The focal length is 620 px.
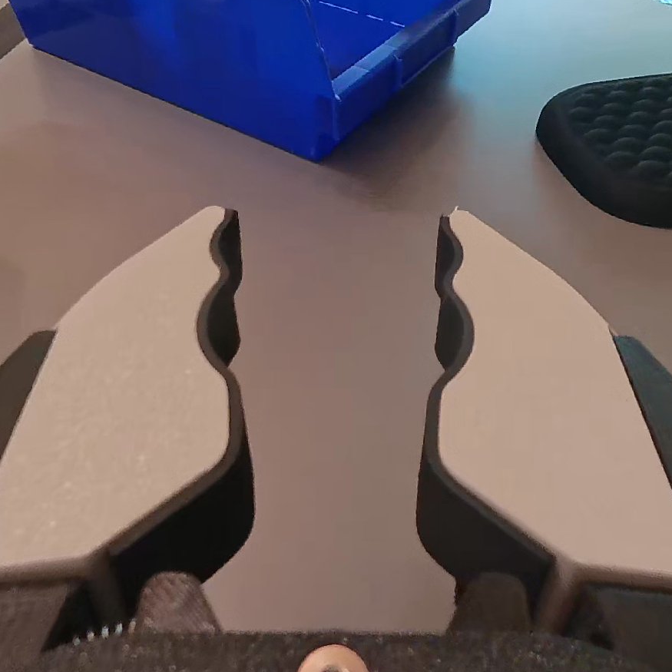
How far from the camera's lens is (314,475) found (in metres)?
0.238

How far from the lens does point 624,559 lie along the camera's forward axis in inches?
2.60

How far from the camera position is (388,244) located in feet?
1.030

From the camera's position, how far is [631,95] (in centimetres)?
36.5

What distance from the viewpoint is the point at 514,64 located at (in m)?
0.430

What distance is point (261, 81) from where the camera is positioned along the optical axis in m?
0.326
